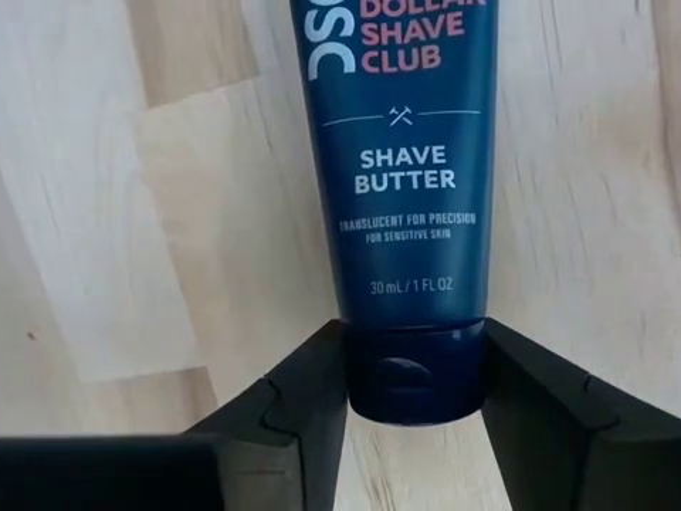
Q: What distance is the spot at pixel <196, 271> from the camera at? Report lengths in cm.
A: Around 12.2 cm
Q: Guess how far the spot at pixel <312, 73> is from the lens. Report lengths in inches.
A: Around 3.4 in
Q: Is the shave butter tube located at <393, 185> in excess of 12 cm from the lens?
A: Nope
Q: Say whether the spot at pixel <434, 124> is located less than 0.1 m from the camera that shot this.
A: Yep
